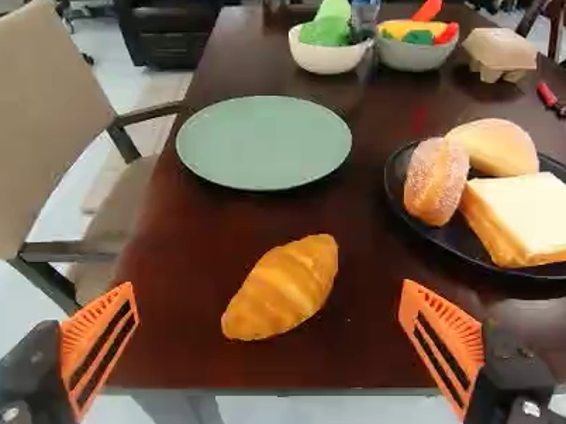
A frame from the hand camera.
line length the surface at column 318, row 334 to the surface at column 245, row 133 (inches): 13.4
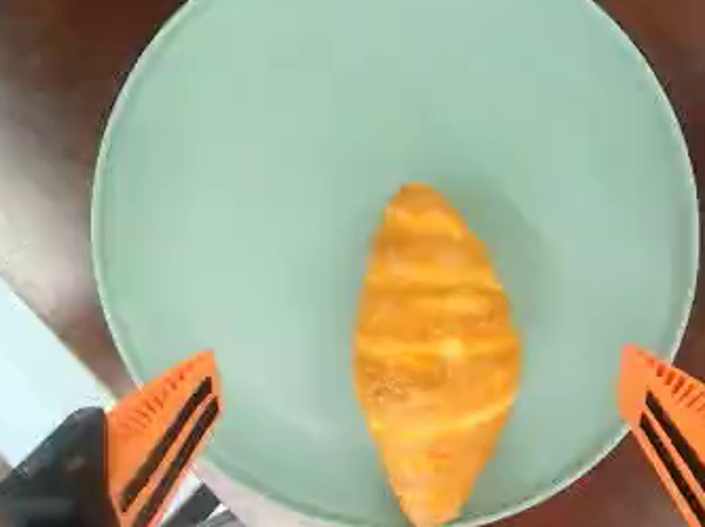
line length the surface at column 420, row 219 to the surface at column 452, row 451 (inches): 3.6
